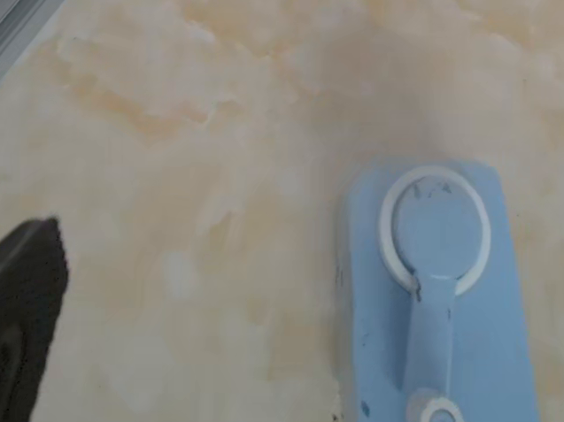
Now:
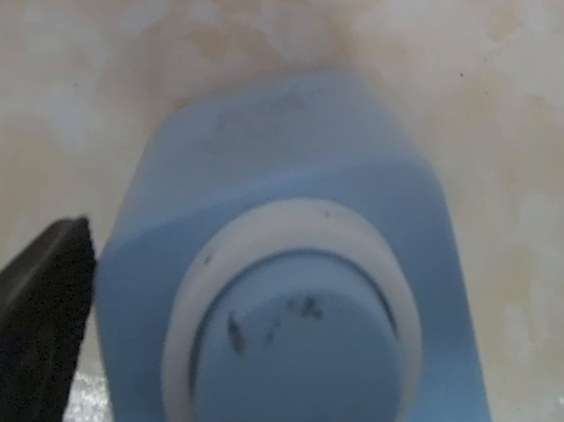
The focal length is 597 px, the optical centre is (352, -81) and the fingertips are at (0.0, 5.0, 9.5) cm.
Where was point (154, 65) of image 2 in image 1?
[337, 169]
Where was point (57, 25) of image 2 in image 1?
[293, 133]
